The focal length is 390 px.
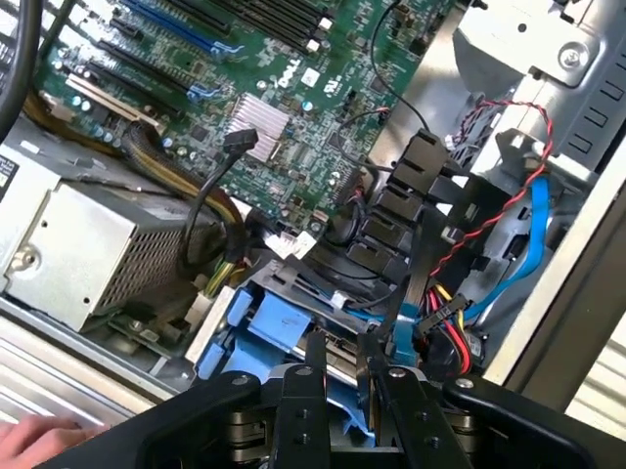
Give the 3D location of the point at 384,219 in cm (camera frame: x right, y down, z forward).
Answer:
(4.9, -1.3, 25.9)

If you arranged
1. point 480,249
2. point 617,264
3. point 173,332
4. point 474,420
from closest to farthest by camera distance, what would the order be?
point 474,420 → point 617,264 → point 173,332 → point 480,249

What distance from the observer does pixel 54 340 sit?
188mm

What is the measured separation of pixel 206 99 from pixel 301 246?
162 millimetres

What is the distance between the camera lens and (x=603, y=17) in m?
0.243

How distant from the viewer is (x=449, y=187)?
25.1 centimetres

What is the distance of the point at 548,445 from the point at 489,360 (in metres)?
0.116

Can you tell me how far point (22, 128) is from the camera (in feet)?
0.805

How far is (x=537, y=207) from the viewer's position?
19.5 centimetres

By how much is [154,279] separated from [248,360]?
9.7 cm

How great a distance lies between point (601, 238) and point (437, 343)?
100 millimetres

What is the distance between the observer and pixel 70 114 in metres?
0.328

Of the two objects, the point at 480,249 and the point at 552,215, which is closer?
the point at 552,215

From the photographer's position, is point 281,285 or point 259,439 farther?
point 281,285

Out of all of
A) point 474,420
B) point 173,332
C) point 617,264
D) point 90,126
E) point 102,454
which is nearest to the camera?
point 102,454

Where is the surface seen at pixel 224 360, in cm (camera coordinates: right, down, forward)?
(-4.6, 6.3, 20.0)

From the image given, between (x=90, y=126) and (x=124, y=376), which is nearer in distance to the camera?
(x=124, y=376)

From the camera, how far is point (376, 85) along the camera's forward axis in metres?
0.329

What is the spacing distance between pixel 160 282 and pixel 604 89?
0.321 metres

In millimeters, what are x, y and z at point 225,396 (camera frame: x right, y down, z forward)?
(-22, 39, 95)

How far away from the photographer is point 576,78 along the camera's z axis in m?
0.243

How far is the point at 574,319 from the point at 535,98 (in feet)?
0.481

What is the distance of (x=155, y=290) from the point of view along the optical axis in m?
0.259
